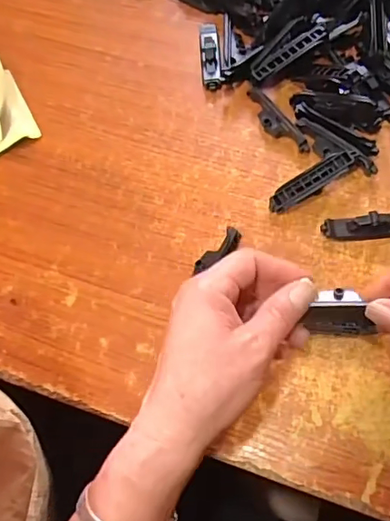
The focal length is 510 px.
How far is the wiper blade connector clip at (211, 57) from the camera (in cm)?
48.8
